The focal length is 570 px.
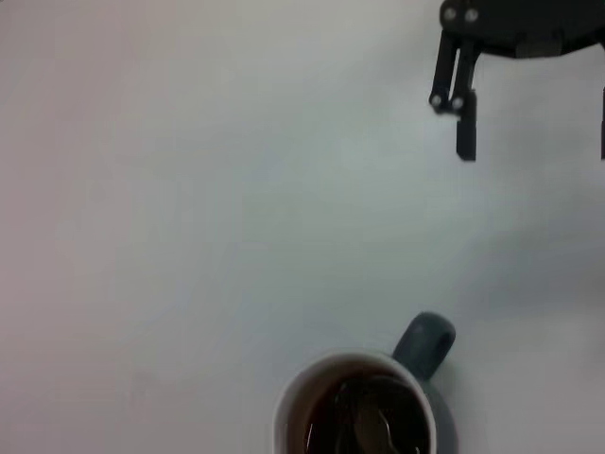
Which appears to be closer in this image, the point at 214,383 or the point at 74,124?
the point at 214,383

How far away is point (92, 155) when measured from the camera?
498 mm

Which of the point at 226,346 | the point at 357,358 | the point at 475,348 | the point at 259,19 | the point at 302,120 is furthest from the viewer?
the point at 259,19

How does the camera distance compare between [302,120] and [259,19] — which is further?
[259,19]

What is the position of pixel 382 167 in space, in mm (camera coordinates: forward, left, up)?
(415, -62, 44)

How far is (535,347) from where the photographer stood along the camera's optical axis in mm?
342

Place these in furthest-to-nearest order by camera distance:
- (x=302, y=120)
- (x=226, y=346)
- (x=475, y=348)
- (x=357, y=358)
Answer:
(x=302, y=120) > (x=226, y=346) > (x=475, y=348) > (x=357, y=358)

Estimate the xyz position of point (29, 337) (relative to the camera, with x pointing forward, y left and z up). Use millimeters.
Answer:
(445, 204, -82)

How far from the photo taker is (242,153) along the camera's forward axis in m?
0.455

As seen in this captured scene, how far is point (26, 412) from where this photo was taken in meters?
0.421

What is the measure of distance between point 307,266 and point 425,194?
0.314 feet

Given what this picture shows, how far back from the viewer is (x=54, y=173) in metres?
0.502

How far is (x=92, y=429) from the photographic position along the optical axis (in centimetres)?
40.2

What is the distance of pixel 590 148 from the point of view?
0.378 m

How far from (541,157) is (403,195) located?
0.092 meters

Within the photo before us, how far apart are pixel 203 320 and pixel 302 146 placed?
0.150m

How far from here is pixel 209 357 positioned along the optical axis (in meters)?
0.398

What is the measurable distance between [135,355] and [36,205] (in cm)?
17.2

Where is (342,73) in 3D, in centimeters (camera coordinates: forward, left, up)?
(45.7, -3.7, 12.4)

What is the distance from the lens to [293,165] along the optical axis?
438mm

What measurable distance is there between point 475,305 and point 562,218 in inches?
3.08

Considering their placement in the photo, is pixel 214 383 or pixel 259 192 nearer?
pixel 214 383

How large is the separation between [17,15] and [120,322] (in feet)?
1.221
